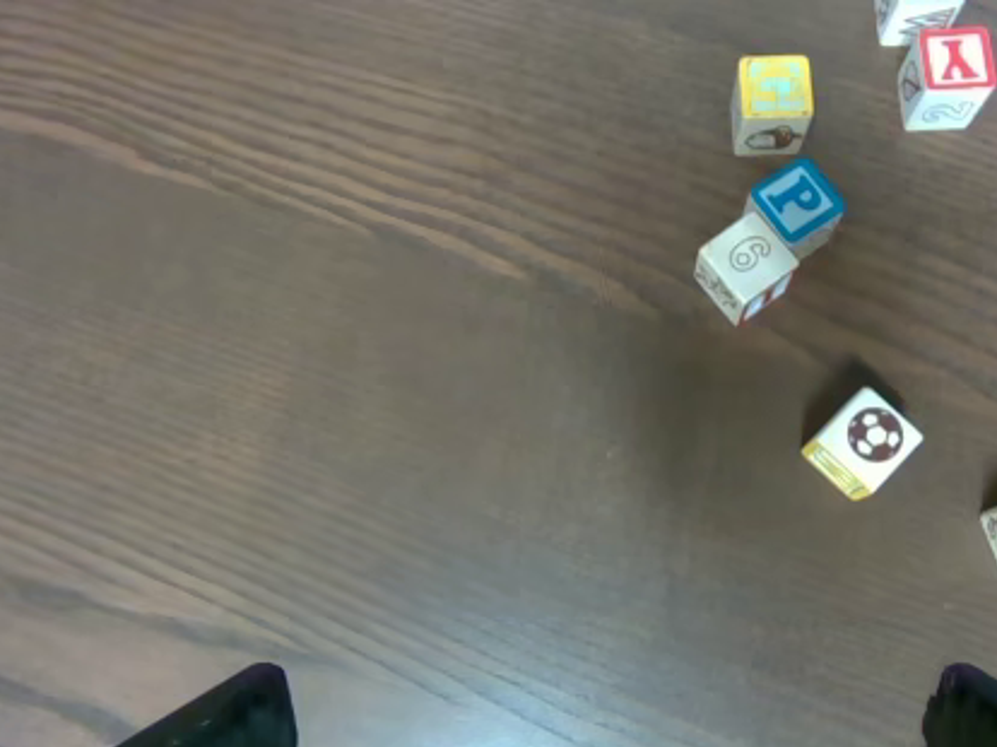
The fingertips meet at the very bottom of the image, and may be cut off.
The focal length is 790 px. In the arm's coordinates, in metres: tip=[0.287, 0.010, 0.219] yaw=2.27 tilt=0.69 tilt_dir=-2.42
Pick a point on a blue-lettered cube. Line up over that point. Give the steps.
Blue-lettered cube: pixel (798, 203)
Where the gripper would land: (607, 646)
Gap right in the image ≈ 0.077 m
Gap up in the image ≈ 0.179 m
Image right, in the arm's axes = (cos(yaw), sin(yaw)) = (cos(2.27), sin(2.27)) = (-0.644, 0.765)
Image up, in the arm's axes = (-sin(yaw), cos(yaw)) = (-0.765, -0.644)
Move = gap right × image right + gap up × image up = 0.077 × (-0.644, 0.765) + 0.179 × (-0.765, -0.644) = (-0.187, -0.056) m
Goal = tip + move = (0.287, 0.010) + (-0.187, -0.056) = (0.100, -0.046) m
Length of the move = √((-0.187)² + (-0.056)²) = 0.195 m
Lined up already (within 0.02 m)? 0.195 ≥ 0.02, so no
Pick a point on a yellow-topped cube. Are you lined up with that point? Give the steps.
Yellow-topped cube: pixel (771, 100)
Where the gripper would land: (607, 646)
Gap right in the image ≈ 0.068 m
Gap up in the image ≈ 0.228 m
Image right, in the arm's axes = (cos(yaw), sin(yaw)) = (cos(2.27), sin(2.27)) = (-0.644, 0.765)
Image up, in the arm's axes = (-sin(yaw), cos(yaw)) = (-0.765, -0.644)
Move = gap right × image right + gap up × image up = 0.068 × (-0.644, 0.765) + 0.228 × (-0.765, -0.644) = (-0.218, -0.095) m
Goal = tip + move = (0.287, 0.010) + (-0.218, -0.095) = (0.069, -0.085) m
Length of the move = √((-0.218)² + (-0.095)²) = 0.238 m
Lined up (within 0.02 m)? 0.238 ≥ 0.02, so no
